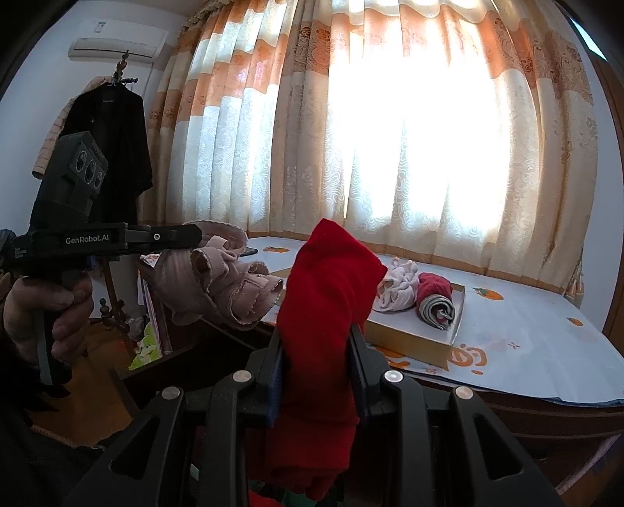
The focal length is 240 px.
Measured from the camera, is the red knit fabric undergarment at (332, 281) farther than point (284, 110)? no
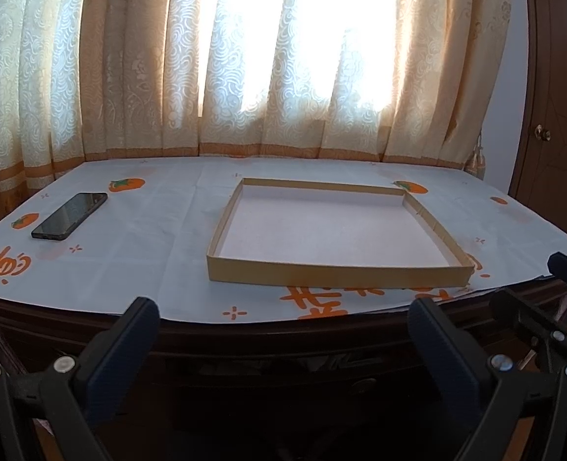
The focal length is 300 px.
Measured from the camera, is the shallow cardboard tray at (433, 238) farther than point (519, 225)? no
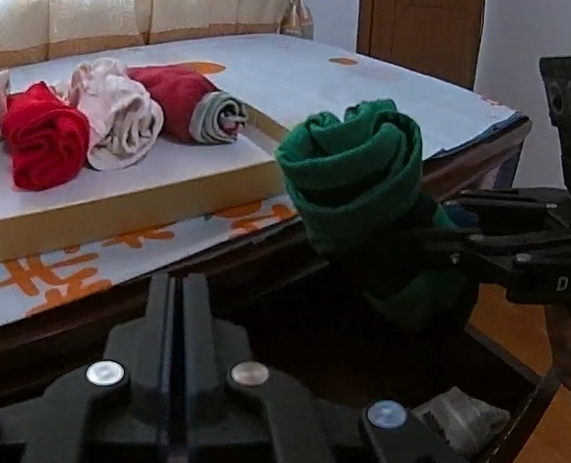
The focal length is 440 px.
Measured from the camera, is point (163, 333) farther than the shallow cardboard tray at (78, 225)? no
